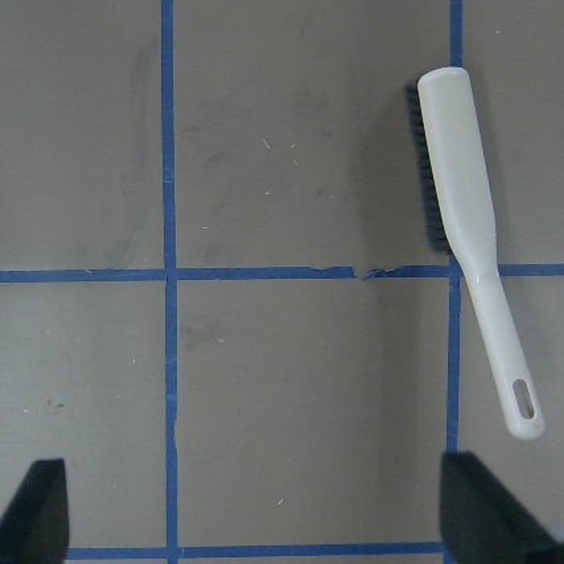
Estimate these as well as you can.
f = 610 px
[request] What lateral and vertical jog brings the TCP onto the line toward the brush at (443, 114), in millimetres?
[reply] Right 164 mm, up 127 mm.
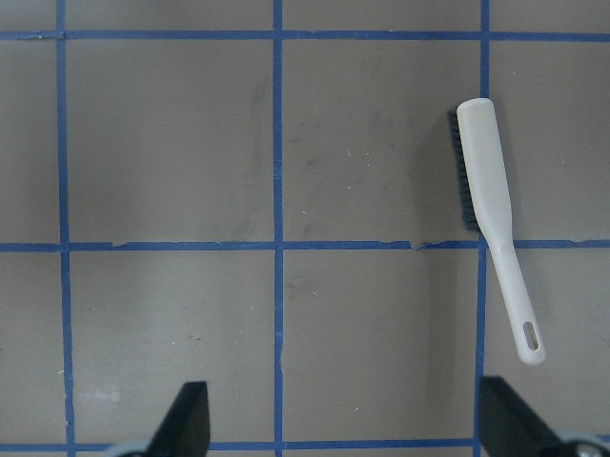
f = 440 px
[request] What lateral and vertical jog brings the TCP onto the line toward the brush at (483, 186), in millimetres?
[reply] Right 169 mm, up 72 mm.
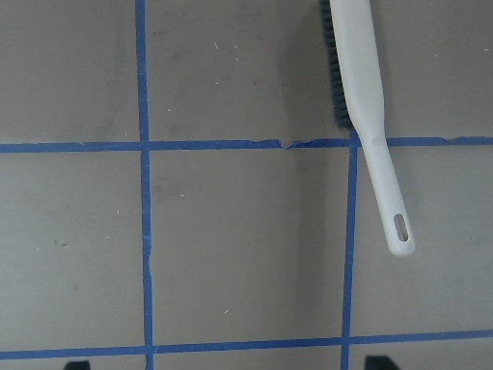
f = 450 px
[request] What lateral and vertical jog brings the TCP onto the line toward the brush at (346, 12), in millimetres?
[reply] Right 140 mm, up 221 mm.
